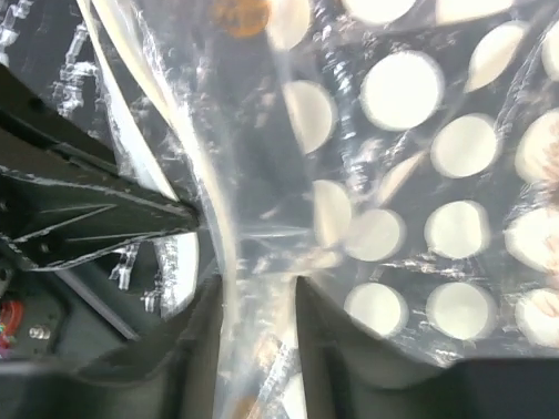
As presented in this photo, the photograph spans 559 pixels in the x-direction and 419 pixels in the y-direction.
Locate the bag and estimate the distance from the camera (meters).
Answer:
[436,125], 0.259 meters

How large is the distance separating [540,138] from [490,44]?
2.41 inches

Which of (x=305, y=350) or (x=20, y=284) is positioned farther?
(x=20, y=284)

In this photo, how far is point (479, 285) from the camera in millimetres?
235

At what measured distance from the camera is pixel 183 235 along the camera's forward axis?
0.205 metres

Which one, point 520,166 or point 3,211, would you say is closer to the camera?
point 3,211

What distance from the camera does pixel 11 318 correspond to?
1.356 feet

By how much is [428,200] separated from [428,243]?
0.081 ft

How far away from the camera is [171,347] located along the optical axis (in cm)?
8.5

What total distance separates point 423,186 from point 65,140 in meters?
0.187

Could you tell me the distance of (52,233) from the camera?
19.3cm

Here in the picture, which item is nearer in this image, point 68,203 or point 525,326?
point 68,203

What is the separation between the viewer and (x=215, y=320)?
11.2cm

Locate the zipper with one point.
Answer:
(203, 181)

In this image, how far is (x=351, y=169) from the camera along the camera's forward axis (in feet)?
0.935

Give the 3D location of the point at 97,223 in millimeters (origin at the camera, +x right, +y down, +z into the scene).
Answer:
(-83, 6, 193)

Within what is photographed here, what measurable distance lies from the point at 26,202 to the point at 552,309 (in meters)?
0.260

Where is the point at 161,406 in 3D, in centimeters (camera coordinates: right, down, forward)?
(-1.6, 2.6, 5.6)

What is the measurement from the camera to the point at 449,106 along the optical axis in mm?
258
